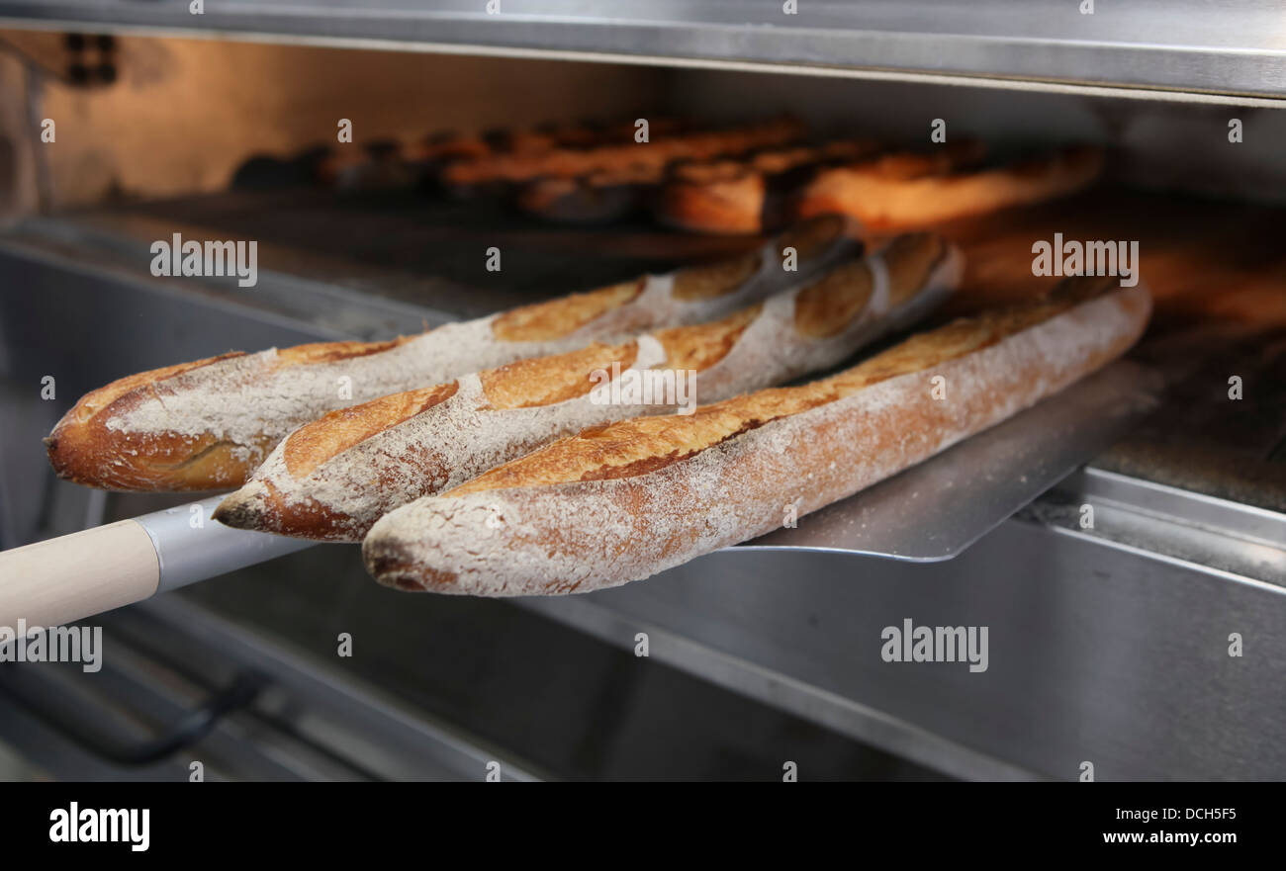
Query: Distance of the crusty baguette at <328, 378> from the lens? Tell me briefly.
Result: The camera is separated from the crusty baguette at <328, 378> by 76.6 cm.
